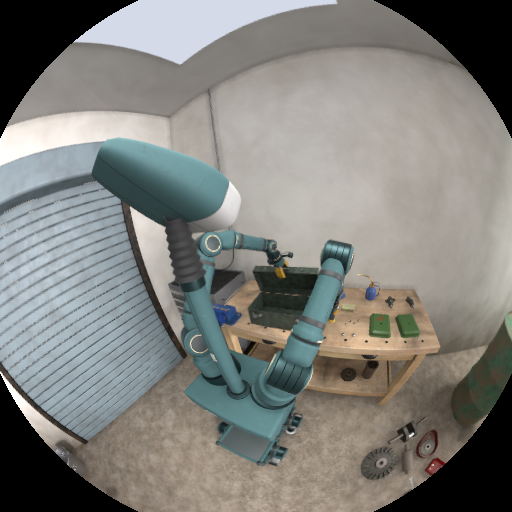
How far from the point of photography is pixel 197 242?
60.4 centimetres

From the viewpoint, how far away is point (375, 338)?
679 millimetres

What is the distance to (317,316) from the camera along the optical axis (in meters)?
0.39

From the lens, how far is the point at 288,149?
104.9 cm

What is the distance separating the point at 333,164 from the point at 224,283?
1284 millimetres

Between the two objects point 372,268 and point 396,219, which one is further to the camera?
point 372,268

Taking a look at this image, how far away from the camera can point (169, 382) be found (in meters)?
1.35

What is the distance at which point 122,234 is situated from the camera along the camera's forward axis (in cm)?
116.7

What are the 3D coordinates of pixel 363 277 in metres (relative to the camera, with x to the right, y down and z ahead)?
(0.828, 0.166, 1.119)

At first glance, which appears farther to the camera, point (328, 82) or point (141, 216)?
point (141, 216)

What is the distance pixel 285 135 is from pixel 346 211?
70.6 cm

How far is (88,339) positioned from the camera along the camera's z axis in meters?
0.79

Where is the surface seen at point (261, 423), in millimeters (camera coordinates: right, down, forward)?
(17, 524, 346)

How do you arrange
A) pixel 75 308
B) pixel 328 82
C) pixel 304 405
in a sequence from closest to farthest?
pixel 328 82
pixel 75 308
pixel 304 405

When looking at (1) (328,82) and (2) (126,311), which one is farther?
(2) (126,311)

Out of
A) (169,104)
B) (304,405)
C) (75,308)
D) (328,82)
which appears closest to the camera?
(328,82)

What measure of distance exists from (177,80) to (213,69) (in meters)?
0.33

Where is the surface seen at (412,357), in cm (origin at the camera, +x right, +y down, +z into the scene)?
(92.0, 59.7, 55.9)

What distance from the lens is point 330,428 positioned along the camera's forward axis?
745mm

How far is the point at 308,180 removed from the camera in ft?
3.53

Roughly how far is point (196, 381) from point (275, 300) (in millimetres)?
737

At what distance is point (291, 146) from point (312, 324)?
1165 millimetres

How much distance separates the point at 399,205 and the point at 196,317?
129.1 cm
